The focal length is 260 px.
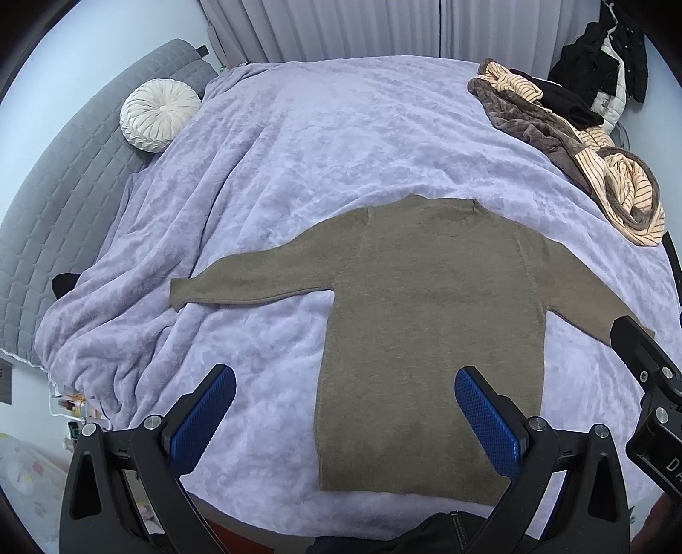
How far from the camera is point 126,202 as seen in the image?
44.3 centimetres

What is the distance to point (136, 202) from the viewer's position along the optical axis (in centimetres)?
43.2
